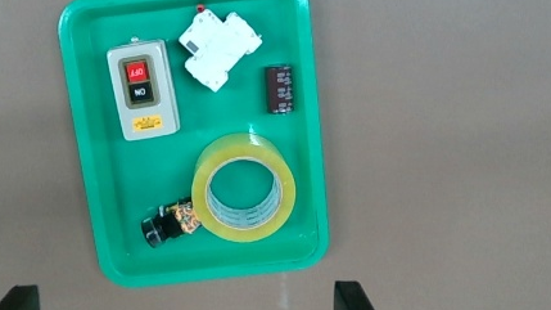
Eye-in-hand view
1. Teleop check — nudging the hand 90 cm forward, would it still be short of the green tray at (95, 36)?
No
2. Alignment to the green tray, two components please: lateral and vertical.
12.7 cm left, then 10.3 cm up
